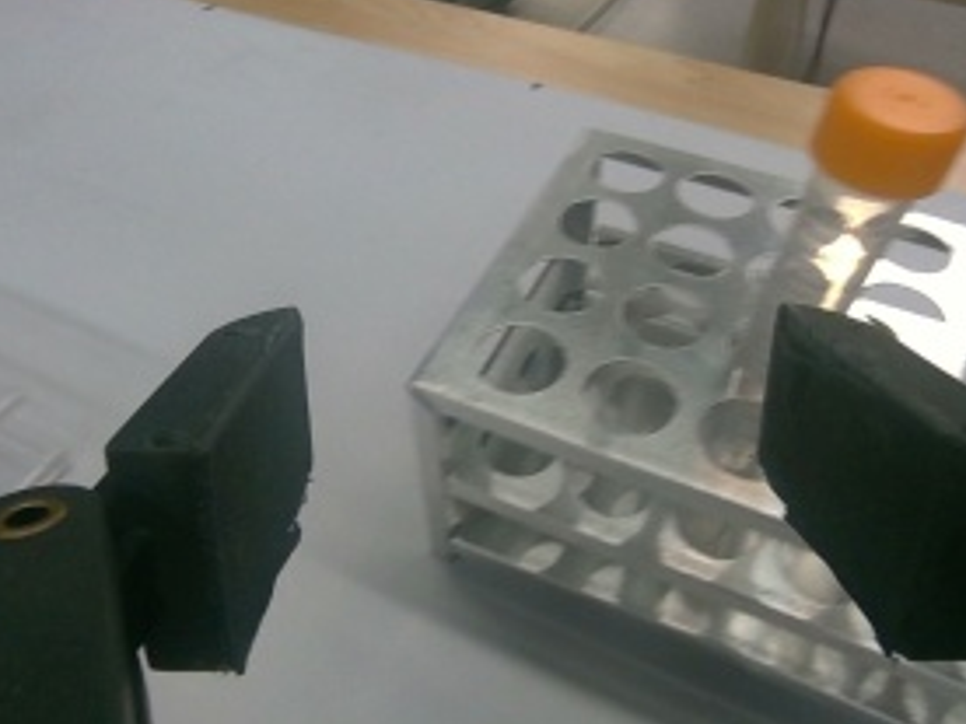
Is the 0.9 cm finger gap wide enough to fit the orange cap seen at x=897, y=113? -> no
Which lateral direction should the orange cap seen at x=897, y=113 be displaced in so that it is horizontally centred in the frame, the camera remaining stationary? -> left
